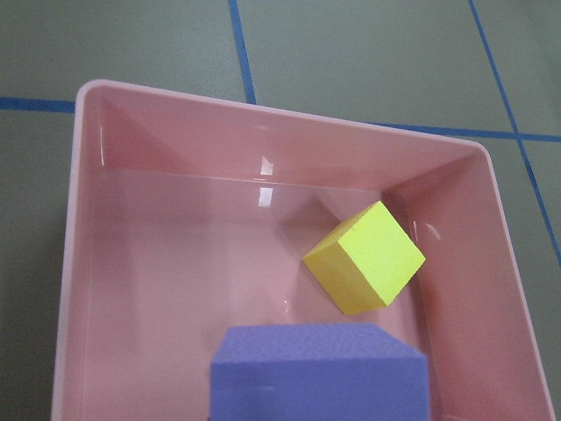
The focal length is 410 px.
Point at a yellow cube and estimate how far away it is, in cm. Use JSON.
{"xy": [366, 259], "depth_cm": 31.1}
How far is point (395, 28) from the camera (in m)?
0.515
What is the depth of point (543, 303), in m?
0.473
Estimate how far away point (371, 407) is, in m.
0.138
